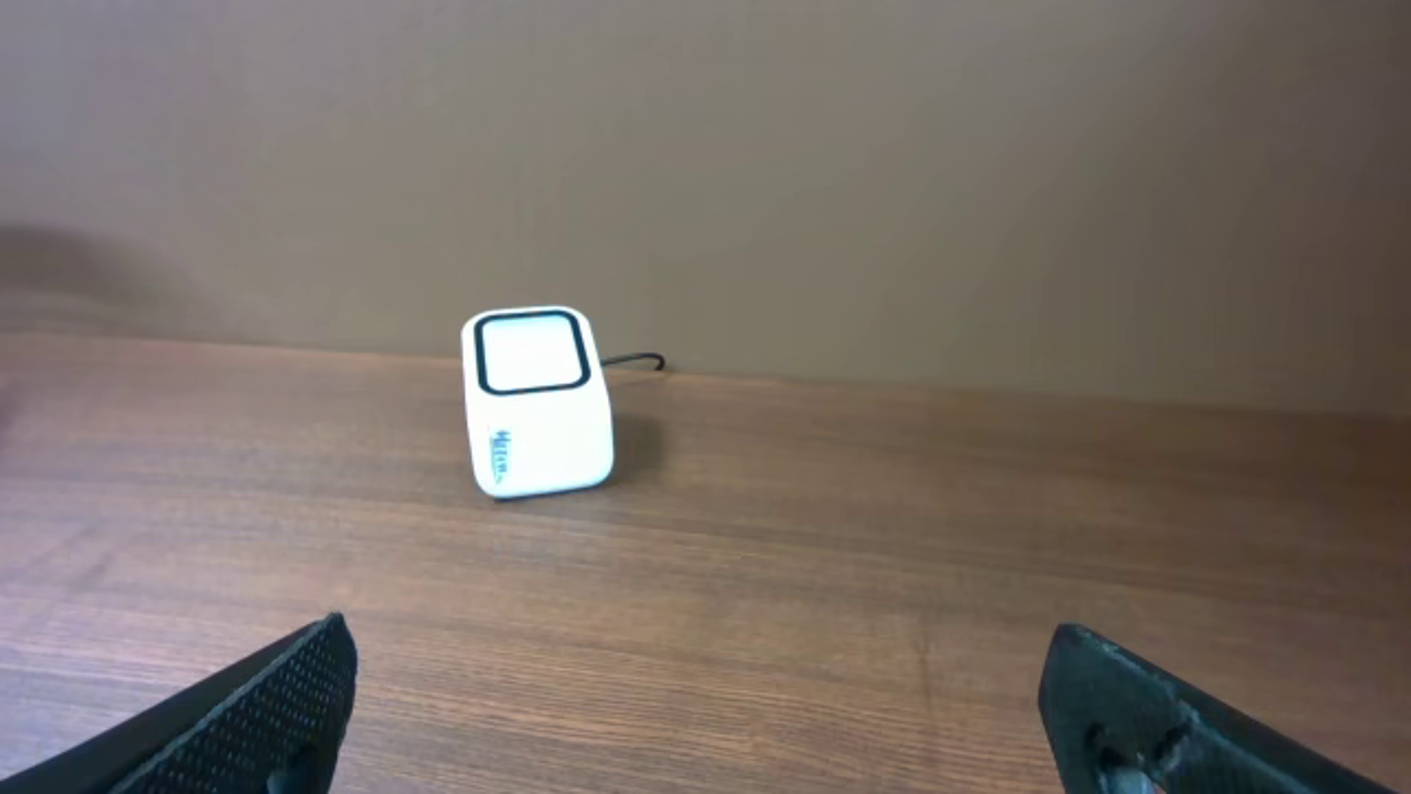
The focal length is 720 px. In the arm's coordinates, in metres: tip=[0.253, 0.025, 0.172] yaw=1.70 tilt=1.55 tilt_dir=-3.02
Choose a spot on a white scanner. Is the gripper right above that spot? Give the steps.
White scanner: pixel (536, 387)
Spot straight below the gripper: below the picture
Gap right in the picture ≈ -0.103 m
Gap up in the picture ≈ 0.349 m
Picture right, in the arm's axes = (cos(yaw), sin(yaw)) = (cos(1.70), sin(1.70)) = (-0.129, 0.992)
Picture up, in the arm's axes = (-sin(yaw), cos(yaw)) = (-0.992, -0.129)
Move = gap right * picture right + gap up * picture up = -0.103 * (-0.129, 0.992) + 0.349 * (-0.992, -0.129) = (-0.333, -0.147) m
Goal = tip + move = (0.253, 0.025) + (-0.333, -0.147) = (-0.080, -0.122) m
Length of the move = sqrt((-0.333)^2 + (-0.147)^2) = 0.364 m
Lined up (within 0.02 m)? 0.364 >= 0.02, so no
